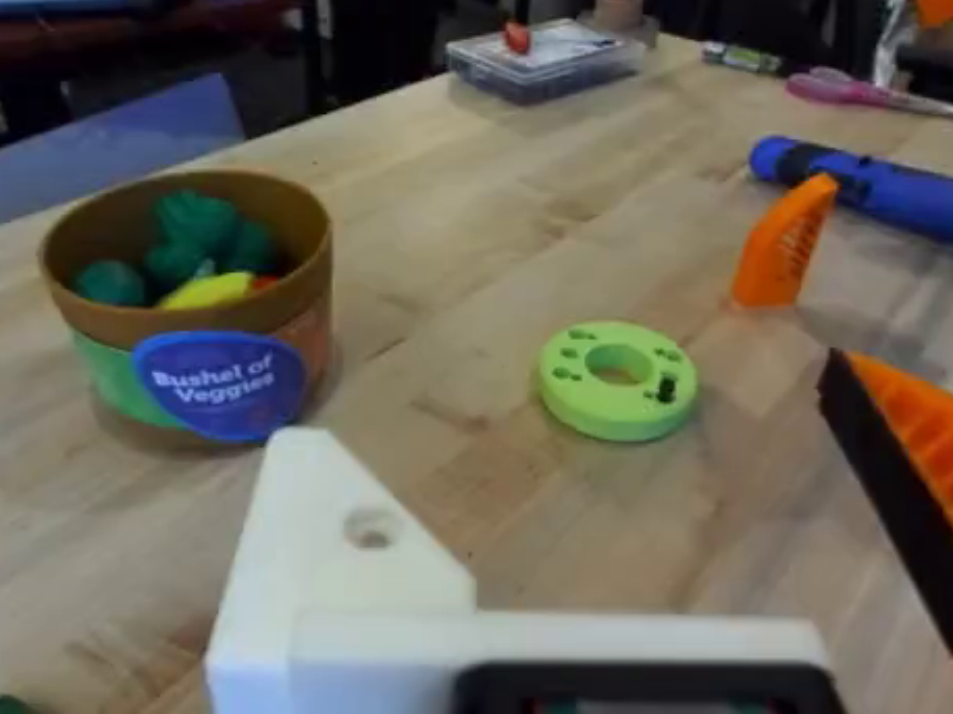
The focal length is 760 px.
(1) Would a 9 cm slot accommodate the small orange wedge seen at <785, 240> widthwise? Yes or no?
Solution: Yes
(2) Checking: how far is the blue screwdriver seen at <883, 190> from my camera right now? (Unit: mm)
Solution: ~597 mm
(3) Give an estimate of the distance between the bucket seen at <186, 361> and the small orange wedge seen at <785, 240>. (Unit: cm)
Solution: ~36.7 cm
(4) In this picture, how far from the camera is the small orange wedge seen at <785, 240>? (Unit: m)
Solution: ~0.484 m
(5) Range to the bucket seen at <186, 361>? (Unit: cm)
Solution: ~33.4 cm
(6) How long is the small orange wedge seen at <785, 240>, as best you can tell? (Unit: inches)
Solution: ~3.4 in
